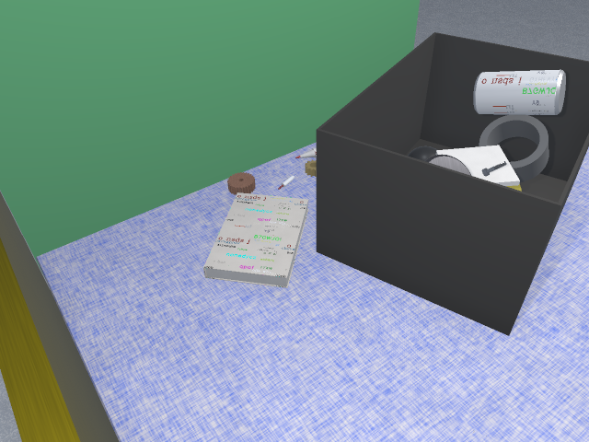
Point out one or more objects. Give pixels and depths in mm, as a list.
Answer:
- gear (241, 183): 912 mm
- can (520, 92): 755 mm
- book (259, 240): 788 mm

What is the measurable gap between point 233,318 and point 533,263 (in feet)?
1.28

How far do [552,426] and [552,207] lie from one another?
0.25 m

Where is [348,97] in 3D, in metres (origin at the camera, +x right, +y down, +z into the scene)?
(0.162, -0.373, 1.518)

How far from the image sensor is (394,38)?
1502mm

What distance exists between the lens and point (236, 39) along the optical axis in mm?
1196

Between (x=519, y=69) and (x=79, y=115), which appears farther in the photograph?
(x=79, y=115)

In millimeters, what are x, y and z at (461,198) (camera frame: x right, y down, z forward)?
(195, -26, 587)

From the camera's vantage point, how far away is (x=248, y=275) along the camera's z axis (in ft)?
2.44

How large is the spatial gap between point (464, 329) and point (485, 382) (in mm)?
81

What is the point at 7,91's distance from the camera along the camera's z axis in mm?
967

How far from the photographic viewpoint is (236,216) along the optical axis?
83.4 cm

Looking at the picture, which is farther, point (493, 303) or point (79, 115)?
point (79, 115)

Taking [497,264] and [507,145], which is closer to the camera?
[497,264]

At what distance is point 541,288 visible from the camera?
0.73 m

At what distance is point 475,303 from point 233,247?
1.176 feet

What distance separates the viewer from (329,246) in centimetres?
77.1

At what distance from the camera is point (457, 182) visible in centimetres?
57.8
